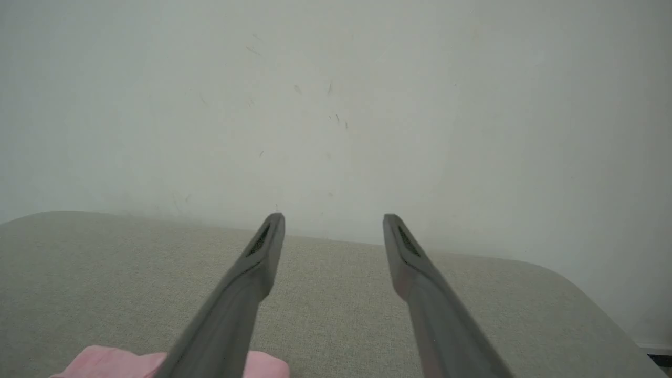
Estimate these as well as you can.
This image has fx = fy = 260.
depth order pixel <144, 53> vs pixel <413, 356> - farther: pixel <144, 53>
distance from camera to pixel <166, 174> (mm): 614
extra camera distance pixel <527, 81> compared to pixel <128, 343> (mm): 180
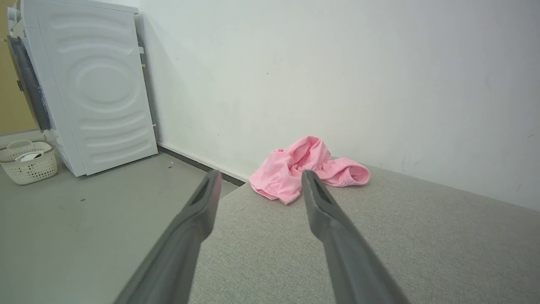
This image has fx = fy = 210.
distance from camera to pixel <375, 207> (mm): 353
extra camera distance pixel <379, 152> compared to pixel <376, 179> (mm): 207
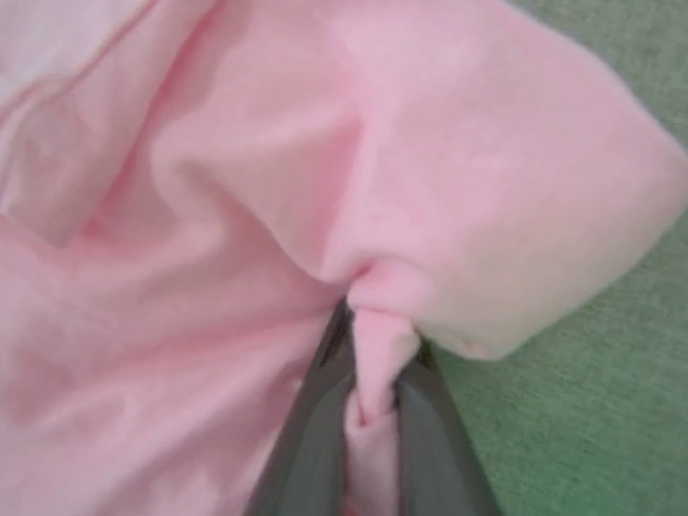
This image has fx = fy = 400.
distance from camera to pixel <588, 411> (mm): 82
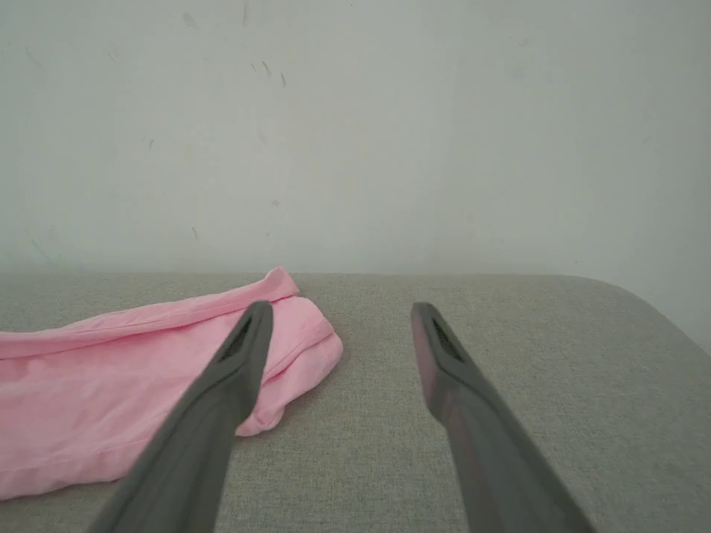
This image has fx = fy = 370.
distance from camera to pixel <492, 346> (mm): 311
